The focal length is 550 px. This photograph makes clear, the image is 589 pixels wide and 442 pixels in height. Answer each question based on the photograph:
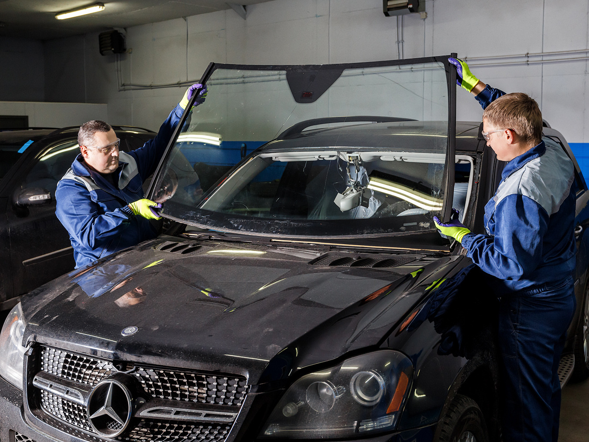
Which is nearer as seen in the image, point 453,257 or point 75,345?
point 75,345

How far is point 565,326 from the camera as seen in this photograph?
204 centimetres

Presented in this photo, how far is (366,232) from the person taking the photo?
203 centimetres

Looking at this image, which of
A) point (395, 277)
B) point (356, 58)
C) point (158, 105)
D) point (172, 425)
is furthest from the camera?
point (158, 105)

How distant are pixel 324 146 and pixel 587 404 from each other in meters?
2.16

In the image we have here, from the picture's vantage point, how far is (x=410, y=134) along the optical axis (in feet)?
7.34

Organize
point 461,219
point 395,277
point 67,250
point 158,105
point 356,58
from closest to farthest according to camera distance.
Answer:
point 395,277, point 461,219, point 67,250, point 356,58, point 158,105

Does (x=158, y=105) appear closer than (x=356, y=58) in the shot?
No

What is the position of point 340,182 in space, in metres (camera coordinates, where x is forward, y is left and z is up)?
(2.26, -0.19, 0.16)

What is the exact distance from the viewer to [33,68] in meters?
14.0

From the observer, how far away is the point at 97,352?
5.14ft

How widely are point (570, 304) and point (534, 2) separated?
6.06m

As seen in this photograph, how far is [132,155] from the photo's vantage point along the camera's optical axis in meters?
3.15

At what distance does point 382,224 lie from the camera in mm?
2035

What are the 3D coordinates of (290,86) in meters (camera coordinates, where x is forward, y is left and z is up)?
(2.43, 0.02, 0.59)

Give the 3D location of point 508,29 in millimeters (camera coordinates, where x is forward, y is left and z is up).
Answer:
(7152, -2774, 2485)

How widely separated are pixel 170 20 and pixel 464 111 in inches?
258

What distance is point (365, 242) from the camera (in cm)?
215

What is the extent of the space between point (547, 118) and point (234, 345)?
685 cm

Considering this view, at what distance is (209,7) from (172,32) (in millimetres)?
1440

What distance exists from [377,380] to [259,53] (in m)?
9.02

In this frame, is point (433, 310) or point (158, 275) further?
point (158, 275)

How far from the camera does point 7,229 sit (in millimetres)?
4090
